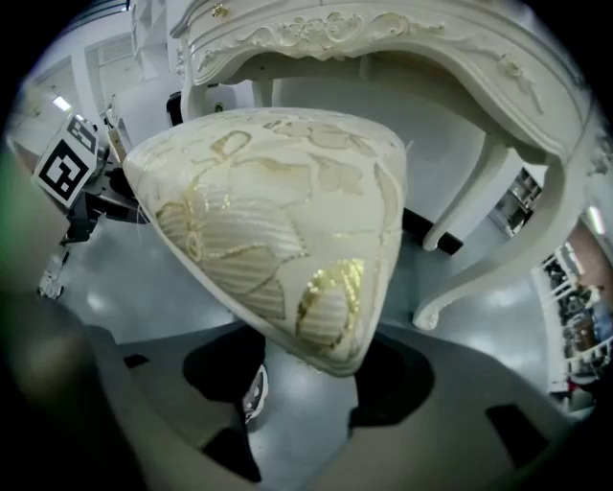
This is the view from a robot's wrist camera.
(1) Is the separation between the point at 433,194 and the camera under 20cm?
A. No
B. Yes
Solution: A
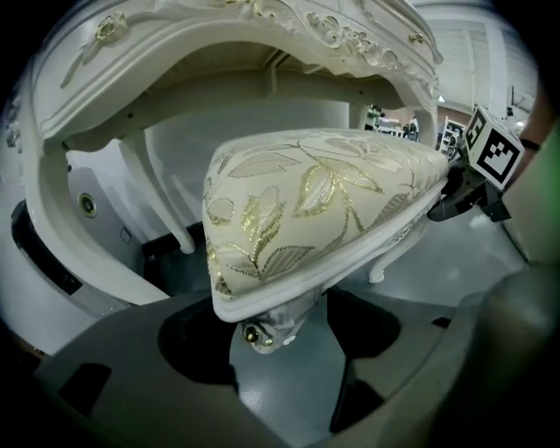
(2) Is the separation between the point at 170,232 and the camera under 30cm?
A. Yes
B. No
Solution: B
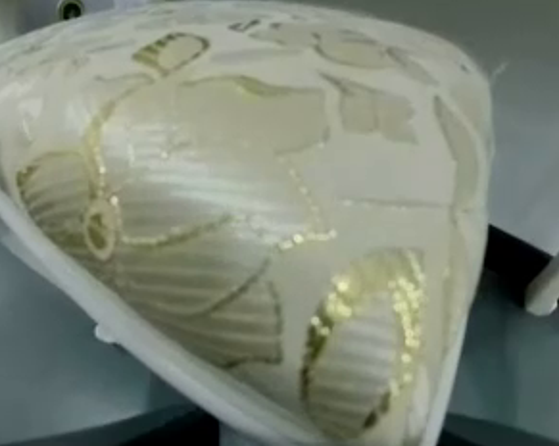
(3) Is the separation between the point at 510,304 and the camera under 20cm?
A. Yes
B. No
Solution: B
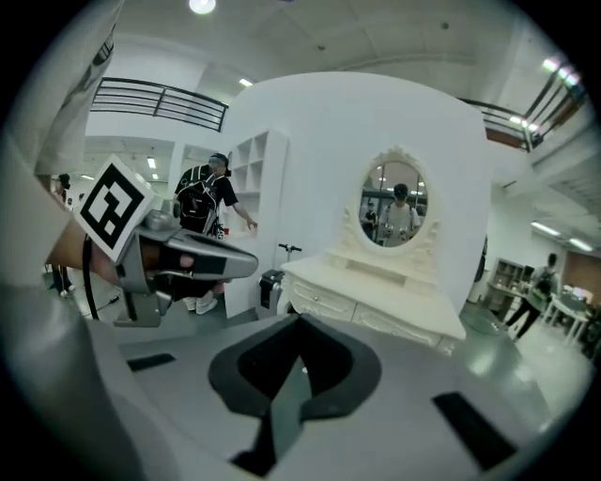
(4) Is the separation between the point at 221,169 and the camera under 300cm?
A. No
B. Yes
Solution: B
